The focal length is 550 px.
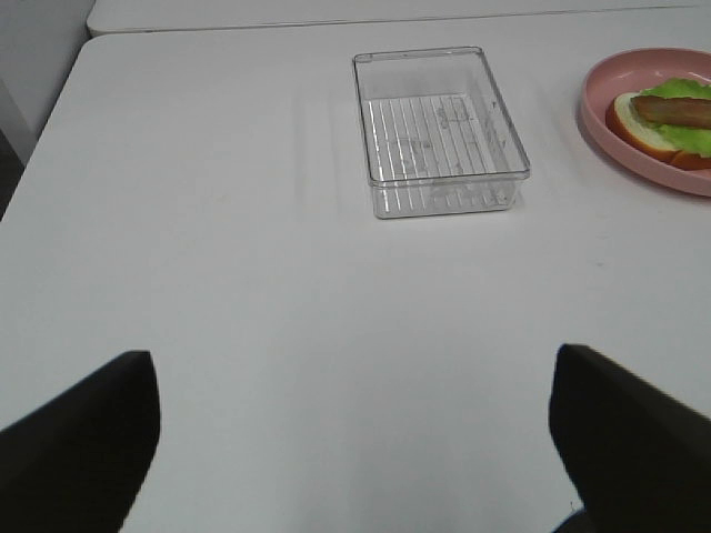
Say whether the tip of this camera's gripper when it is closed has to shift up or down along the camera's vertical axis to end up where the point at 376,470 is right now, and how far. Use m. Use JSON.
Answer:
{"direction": "down", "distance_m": 0.110}

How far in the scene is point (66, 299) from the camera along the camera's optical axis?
430mm

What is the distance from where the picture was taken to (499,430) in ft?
1.174

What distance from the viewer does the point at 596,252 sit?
0.453 metres

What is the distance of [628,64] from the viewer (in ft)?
1.930

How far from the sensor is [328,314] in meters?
0.417

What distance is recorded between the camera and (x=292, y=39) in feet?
2.212

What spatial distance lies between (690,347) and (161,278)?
0.400 metres

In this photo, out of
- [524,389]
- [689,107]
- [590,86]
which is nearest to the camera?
[524,389]

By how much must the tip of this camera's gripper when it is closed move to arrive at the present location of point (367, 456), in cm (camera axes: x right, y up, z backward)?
(0.9, -10.4, -22.7)

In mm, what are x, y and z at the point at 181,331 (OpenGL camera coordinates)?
(-128, -66, -410)

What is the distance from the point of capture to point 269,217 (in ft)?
1.587

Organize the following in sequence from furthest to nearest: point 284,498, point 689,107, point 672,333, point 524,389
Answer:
1. point 689,107
2. point 672,333
3. point 524,389
4. point 284,498

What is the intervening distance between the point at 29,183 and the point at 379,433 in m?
0.398

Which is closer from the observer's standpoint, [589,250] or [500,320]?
[500,320]

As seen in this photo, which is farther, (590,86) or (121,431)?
(590,86)

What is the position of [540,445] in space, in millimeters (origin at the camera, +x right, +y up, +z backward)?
(119, -129, -351)

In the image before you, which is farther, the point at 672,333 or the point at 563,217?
the point at 563,217

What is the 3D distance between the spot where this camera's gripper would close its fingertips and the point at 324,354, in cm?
27.9

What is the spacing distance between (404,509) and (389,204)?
0.782 feet

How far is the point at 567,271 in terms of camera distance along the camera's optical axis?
441mm

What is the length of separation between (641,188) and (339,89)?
319 millimetres

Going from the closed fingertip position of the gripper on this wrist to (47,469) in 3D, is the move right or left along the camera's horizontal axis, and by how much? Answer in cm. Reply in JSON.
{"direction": "left", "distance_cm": 4.4}

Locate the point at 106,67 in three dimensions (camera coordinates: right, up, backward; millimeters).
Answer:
(-286, 203, -640)

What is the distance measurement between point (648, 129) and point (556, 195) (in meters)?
0.112

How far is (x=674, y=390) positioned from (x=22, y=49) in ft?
2.160

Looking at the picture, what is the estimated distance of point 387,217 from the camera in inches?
18.93
